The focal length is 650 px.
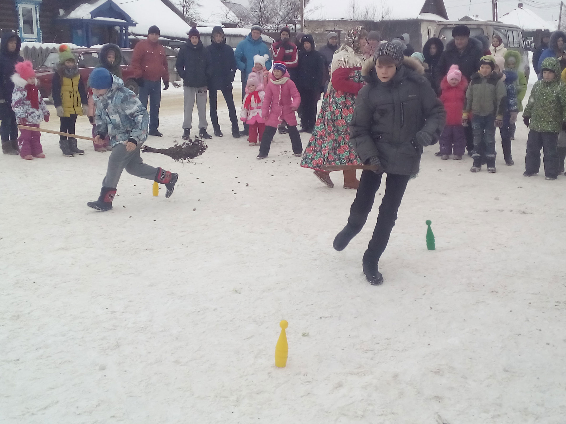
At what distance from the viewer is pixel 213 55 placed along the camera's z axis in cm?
1159

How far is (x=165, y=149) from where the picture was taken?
855 centimetres

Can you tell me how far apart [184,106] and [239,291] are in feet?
24.1

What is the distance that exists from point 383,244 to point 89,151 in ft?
23.7

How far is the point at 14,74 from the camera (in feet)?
31.9

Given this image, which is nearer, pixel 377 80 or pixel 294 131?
pixel 377 80

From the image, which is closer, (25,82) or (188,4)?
(25,82)

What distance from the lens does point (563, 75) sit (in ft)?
27.8

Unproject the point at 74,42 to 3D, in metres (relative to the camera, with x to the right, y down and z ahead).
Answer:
(-10.20, -8.29, 31.38)

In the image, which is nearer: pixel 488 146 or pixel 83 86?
pixel 488 146

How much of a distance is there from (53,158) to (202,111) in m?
2.91

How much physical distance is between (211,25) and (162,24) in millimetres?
13035

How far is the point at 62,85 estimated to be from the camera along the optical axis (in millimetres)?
10271

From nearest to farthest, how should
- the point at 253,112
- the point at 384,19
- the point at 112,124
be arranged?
the point at 112,124 → the point at 253,112 → the point at 384,19

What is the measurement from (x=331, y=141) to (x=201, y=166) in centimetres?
266

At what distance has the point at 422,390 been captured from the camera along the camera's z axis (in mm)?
3429

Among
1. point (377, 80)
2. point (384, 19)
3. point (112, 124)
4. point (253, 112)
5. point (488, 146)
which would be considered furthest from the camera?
point (384, 19)

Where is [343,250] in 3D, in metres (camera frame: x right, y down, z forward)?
(0.52, 0.33, 5.66)

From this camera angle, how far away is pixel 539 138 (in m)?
8.41

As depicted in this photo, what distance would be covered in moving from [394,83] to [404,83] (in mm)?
76

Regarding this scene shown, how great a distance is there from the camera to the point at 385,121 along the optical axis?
4.62m

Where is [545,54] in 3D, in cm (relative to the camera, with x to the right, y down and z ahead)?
(473, -286, 1172)

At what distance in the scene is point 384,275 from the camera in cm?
505
